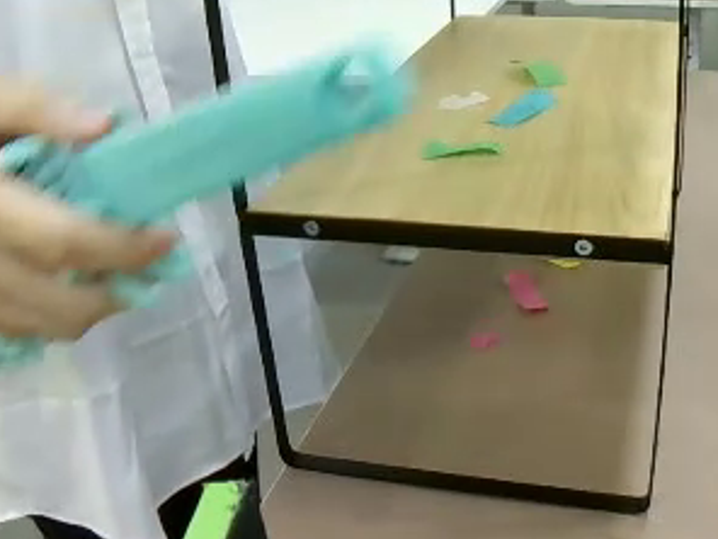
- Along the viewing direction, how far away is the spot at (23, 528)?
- 1.118 m
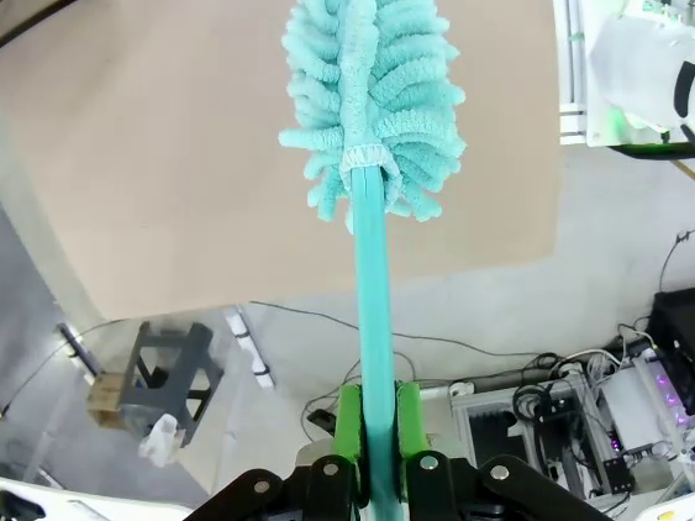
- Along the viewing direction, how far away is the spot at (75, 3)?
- 0.336 m
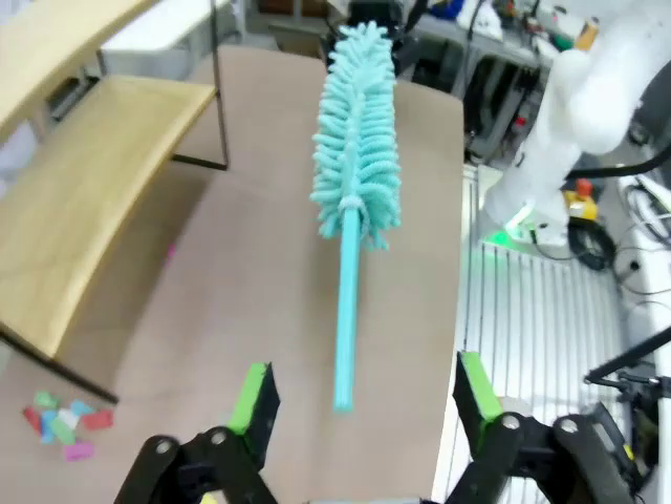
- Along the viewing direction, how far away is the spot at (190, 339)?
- 0.447 m
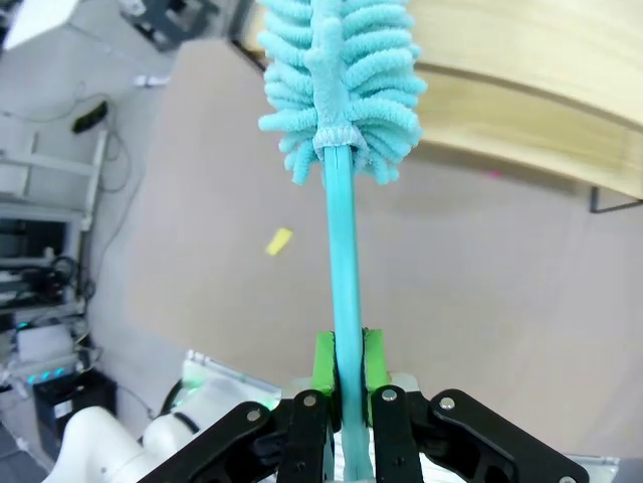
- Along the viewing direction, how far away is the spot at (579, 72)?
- 0.169 m
